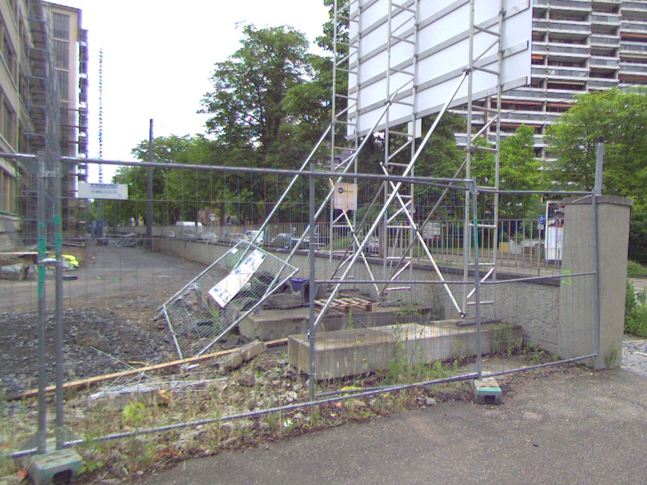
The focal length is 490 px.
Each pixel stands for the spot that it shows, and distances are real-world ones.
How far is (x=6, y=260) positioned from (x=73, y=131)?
54343mm

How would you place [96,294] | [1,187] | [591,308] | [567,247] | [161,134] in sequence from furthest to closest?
[161,134] → [1,187] → [96,294] → [567,247] → [591,308]

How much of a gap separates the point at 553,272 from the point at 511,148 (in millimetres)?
48405

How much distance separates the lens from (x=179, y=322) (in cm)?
783

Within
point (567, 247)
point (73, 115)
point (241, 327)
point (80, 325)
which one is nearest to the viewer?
point (567, 247)

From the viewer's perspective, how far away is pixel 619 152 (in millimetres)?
25611

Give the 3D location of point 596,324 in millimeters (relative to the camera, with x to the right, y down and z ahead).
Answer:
(3110, 894, 5235)

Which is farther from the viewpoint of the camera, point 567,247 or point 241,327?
point 241,327

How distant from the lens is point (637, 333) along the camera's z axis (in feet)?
26.0

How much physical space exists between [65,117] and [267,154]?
180 ft

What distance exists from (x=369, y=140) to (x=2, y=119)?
26758mm

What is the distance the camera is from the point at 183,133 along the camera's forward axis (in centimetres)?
5660

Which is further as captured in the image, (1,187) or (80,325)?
(1,187)

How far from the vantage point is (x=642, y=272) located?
70.5 feet

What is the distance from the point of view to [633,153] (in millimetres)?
24926

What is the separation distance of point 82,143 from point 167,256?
54.3 meters

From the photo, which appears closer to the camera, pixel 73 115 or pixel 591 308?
pixel 591 308

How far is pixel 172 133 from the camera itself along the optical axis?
2156 inches

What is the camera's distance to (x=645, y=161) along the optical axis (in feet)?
75.8

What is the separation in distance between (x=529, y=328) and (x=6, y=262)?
64.6ft

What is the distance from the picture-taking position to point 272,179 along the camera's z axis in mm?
27229

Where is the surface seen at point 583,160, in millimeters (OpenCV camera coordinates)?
(15549, -4728, 27719)

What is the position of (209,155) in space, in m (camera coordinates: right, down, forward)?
(-5.79, -4.37, 26.70)
